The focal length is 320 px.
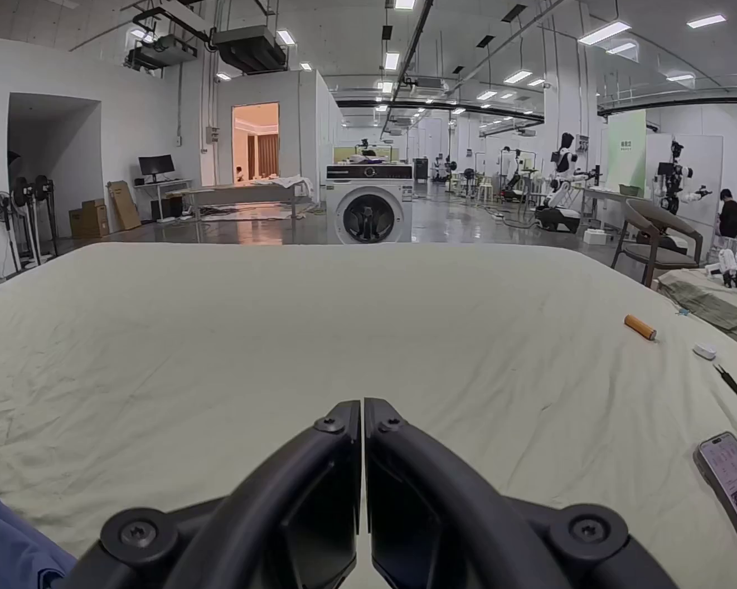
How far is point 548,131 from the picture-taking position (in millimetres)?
5801

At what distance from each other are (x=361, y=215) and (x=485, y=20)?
829.3cm

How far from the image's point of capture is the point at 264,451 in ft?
0.919

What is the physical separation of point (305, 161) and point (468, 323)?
22.541ft

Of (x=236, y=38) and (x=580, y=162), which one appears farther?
(x=580, y=162)

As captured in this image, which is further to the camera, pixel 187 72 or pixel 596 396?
pixel 187 72

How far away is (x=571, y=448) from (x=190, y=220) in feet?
20.441

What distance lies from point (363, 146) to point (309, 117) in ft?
5.084

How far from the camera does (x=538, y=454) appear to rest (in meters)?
0.264

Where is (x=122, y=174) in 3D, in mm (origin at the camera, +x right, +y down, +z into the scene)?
(-4504, -2071, 4351)

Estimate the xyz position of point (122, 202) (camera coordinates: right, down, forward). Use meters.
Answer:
(-4.339, -1.509, 4.303)

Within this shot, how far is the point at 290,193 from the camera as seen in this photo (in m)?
1.980

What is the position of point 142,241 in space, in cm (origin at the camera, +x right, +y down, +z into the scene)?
(-322.7, -68.7, 374.4)

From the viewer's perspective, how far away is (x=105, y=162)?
3856mm

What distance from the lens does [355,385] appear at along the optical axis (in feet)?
1.248

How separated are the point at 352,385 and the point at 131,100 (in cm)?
685.5

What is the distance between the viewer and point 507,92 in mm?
6899

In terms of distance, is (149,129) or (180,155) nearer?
(149,129)

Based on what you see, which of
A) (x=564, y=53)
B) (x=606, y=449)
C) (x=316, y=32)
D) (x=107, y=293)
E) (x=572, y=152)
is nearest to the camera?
(x=606, y=449)

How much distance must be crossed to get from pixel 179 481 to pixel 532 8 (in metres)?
9.611

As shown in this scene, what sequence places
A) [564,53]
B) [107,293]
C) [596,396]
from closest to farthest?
[596,396]
[107,293]
[564,53]

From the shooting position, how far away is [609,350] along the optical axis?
41.2 cm

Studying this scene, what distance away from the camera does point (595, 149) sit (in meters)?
5.457
